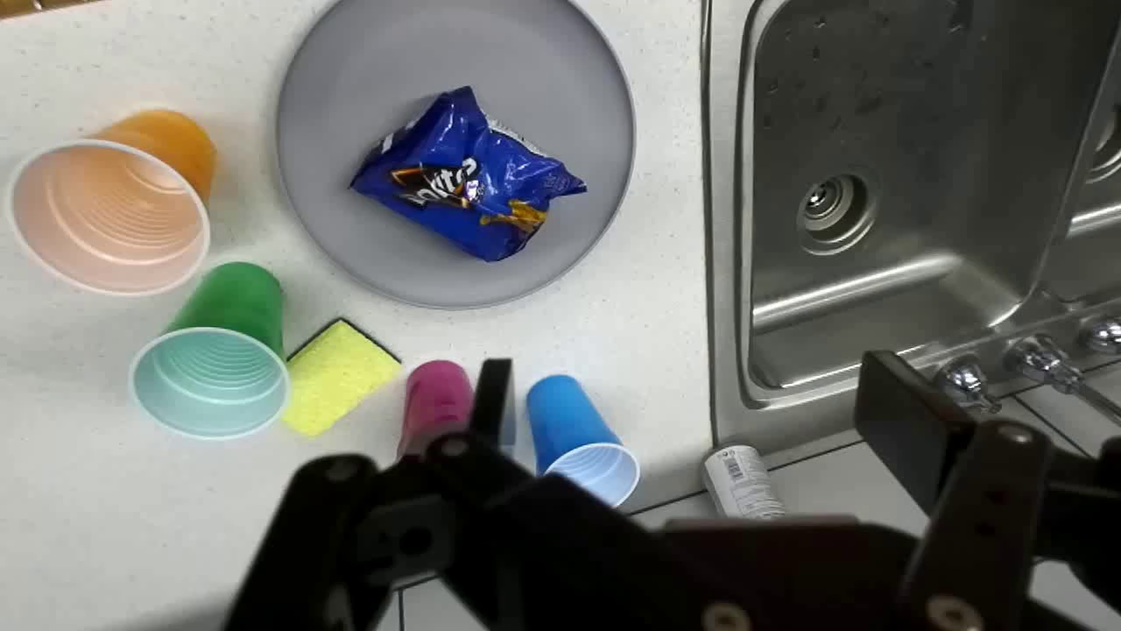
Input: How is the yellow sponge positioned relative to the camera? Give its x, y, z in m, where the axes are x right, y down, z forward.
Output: (-0.196, 0.060, 0.547)
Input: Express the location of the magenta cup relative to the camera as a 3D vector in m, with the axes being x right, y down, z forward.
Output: (-0.109, 0.075, 0.534)
